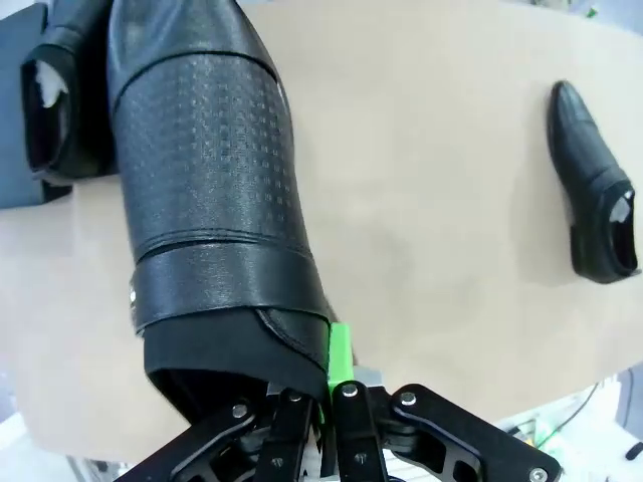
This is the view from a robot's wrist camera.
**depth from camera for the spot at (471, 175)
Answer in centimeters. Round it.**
41 cm

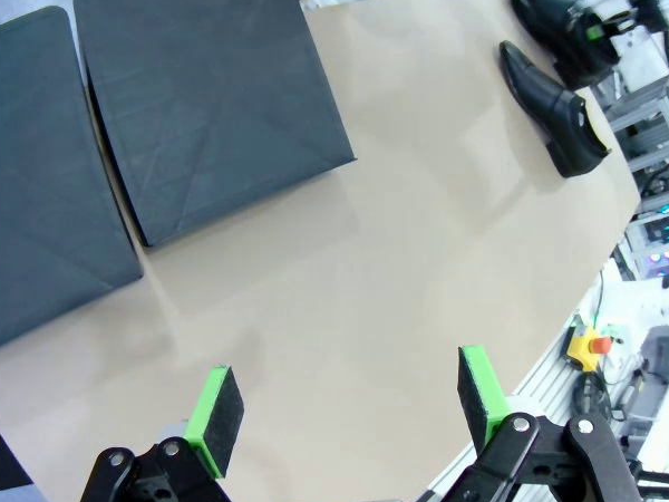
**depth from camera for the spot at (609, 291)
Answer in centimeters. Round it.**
80 cm

